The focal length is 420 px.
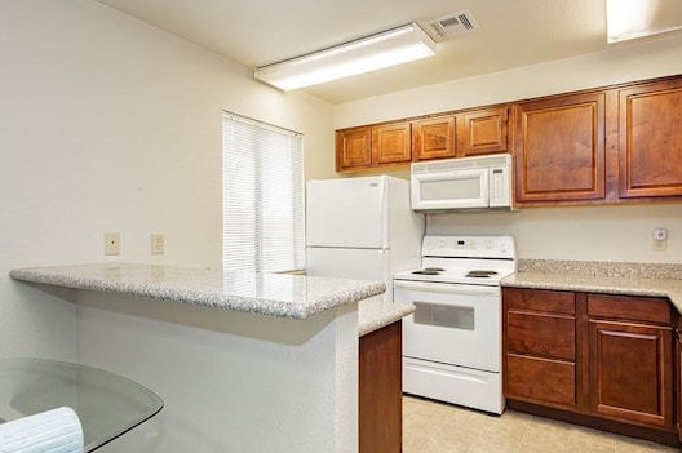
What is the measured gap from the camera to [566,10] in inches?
94.5

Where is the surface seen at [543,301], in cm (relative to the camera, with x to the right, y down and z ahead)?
(132, 49, 272)

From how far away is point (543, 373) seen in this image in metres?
2.71

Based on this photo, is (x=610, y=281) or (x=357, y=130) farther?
(x=357, y=130)

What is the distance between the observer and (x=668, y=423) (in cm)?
232

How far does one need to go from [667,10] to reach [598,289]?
1.52 metres

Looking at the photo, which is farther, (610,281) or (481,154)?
(481,154)

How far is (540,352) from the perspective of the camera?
2.73 meters

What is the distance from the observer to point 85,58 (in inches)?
86.7

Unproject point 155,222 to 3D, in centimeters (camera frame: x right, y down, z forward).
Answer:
(-110, -2, 251)

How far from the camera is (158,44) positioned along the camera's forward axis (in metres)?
2.56

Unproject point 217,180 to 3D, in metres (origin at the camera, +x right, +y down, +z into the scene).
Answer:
(-0.85, -0.32, 2.92)

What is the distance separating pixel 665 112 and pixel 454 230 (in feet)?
5.34

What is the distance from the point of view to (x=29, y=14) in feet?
6.60

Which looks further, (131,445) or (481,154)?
(481,154)

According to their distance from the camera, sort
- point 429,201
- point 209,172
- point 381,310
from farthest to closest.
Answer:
point 429,201, point 209,172, point 381,310

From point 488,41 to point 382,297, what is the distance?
73.9 inches

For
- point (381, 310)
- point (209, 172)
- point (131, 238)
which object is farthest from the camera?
point (209, 172)

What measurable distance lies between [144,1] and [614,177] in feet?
9.77

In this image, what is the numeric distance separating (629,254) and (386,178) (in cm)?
179

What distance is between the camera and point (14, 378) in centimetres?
133

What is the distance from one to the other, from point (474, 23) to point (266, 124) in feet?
5.39

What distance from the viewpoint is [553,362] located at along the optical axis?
2.69m
